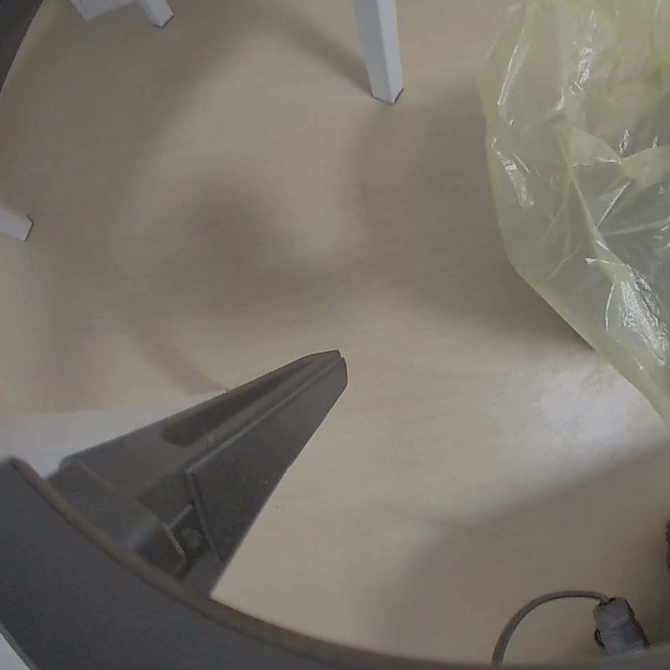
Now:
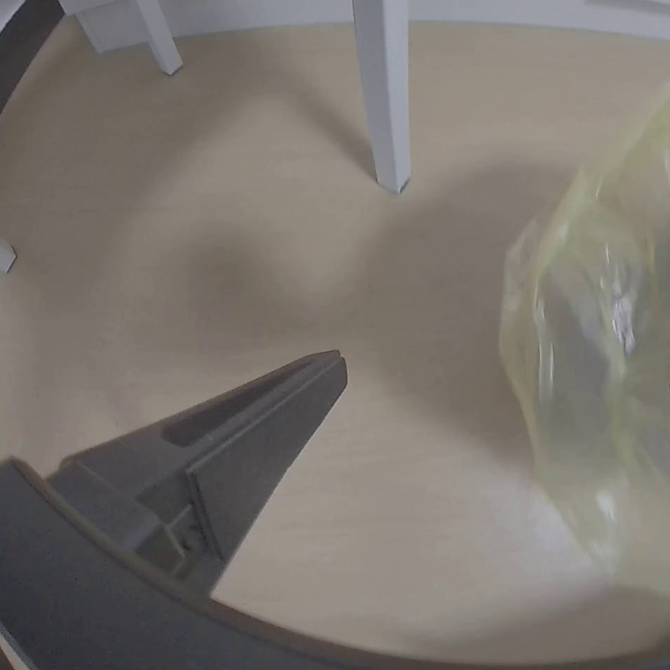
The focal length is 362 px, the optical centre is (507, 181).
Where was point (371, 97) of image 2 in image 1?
[361, 7]
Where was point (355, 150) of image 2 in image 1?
[348, 70]
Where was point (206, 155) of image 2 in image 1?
[206, 91]
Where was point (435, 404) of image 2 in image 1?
[439, 291]
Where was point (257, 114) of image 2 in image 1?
[252, 48]
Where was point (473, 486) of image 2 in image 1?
[479, 367]
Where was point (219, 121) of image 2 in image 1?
[216, 60]
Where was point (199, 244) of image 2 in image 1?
[209, 172]
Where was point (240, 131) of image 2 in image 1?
[237, 65]
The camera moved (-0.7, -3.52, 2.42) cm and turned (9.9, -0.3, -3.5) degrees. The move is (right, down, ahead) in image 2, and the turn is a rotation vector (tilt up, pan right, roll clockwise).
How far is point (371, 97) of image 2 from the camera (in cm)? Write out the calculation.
Same point in image 1: (361, 7)
Lens distortion: too large to triangulate
Depth ≈ 24.5 cm
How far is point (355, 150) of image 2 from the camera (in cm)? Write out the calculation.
Same point in image 1: (348, 70)
Lens distortion: too large to triangulate
Depth ≈ 36.5 cm
